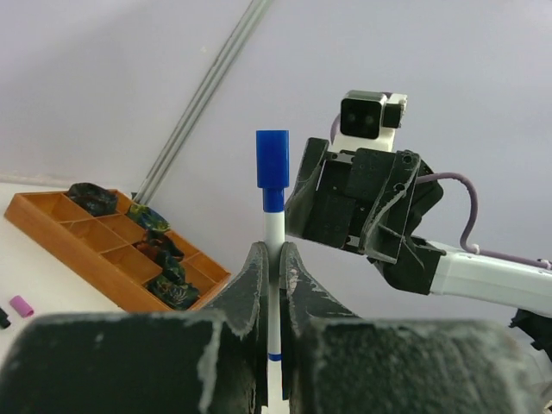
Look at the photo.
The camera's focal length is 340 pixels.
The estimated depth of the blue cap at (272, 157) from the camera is 13 cm.
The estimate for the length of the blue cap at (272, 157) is 3 cm.
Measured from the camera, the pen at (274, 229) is 14 cm away.
